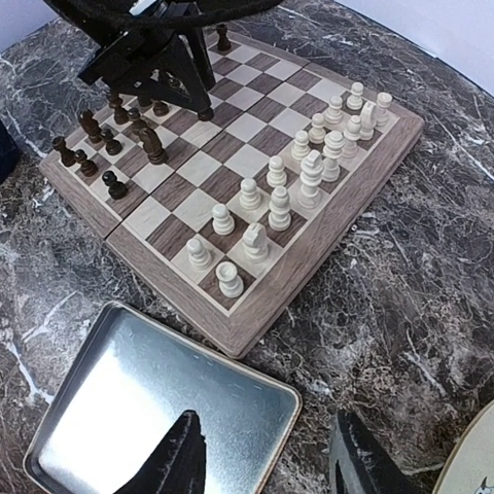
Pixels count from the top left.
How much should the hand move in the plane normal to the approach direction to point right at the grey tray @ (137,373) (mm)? Left: 98 millimeters, down: 103 millimeters
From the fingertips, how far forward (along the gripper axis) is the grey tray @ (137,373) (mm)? 117 millimeters
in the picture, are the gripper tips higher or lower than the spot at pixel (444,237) Lower
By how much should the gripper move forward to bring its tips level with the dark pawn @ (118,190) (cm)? 21.0 centimeters
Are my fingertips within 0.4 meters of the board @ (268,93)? Yes
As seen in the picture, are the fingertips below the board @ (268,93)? Yes
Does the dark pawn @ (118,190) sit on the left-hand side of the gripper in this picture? Yes
